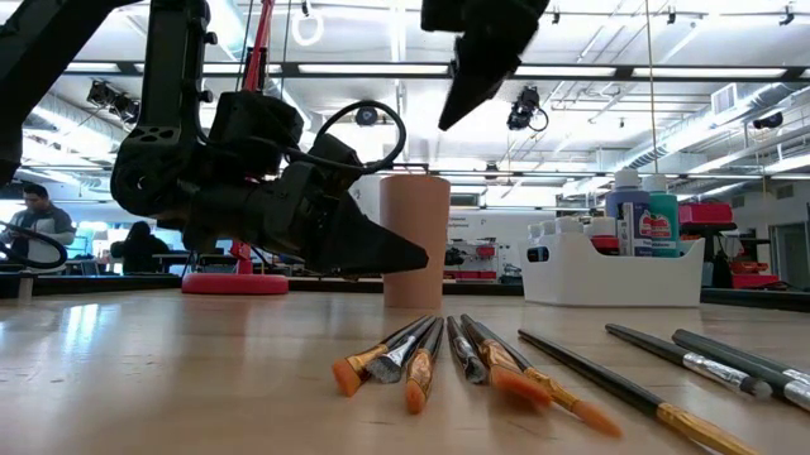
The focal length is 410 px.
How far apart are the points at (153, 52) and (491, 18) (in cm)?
29.9
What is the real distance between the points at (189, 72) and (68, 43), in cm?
12.6
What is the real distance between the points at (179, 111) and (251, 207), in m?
0.12
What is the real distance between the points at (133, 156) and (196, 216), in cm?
7.2
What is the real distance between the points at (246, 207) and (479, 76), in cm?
24.5
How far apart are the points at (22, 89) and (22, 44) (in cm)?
4.0
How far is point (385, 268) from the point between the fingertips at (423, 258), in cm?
3.7
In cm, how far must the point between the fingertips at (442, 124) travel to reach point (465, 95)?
3.9
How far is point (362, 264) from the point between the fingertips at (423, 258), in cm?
5.1
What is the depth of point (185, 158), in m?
0.35
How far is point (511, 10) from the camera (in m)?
0.32
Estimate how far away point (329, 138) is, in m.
0.36
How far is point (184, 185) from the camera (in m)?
0.37
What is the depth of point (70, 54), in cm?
40.6
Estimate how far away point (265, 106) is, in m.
0.36
